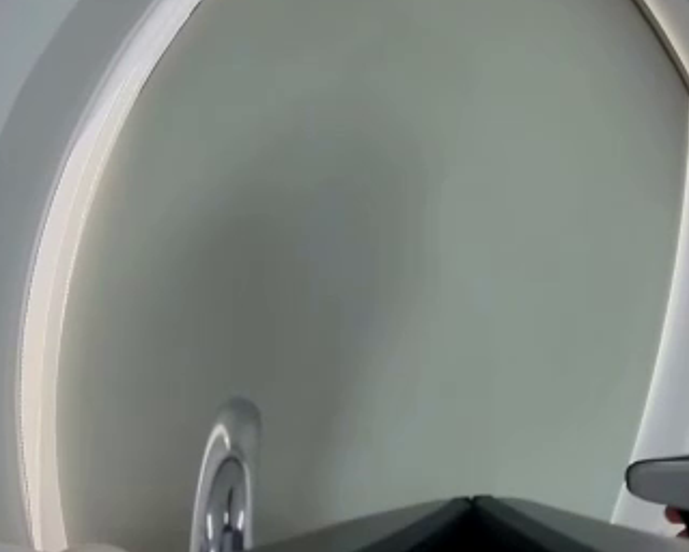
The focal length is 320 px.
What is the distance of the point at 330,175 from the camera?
46.0cm

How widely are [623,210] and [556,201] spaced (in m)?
0.33

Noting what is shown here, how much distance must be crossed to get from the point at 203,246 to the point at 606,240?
867 mm

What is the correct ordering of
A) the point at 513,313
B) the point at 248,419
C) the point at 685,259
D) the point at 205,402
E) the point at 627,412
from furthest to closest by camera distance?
the point at 685,259 > the point at 627,412 > the point at 513,313 > the point at 205,402 > the point at 248,419

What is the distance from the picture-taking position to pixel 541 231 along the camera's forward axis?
58.9cm

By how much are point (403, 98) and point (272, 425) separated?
515mm

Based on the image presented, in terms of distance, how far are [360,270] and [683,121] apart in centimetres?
161.1

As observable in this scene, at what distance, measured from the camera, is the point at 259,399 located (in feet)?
1.35

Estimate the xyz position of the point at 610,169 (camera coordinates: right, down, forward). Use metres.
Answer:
(0.677, -0.330, 0.681)

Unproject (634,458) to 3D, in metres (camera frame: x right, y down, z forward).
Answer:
(1.010, 0.640, 0.728)

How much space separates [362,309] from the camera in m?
0.47

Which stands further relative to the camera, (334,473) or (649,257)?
(649,257)

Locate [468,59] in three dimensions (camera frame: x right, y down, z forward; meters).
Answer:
(0.198, -0.416, 0.545)

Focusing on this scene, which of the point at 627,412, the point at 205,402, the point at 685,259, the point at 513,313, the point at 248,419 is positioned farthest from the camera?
the point at 685,259

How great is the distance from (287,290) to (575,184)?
2.194ft

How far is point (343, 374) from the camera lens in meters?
0.45

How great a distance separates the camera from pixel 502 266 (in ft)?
1.82

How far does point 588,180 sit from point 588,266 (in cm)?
22.0

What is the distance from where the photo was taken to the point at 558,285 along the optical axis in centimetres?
60.3

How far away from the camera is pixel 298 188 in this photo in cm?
44.6

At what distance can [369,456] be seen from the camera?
45.0 centimetres

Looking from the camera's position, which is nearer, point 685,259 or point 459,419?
point 459,419

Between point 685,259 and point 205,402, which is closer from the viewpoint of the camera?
point 205,402
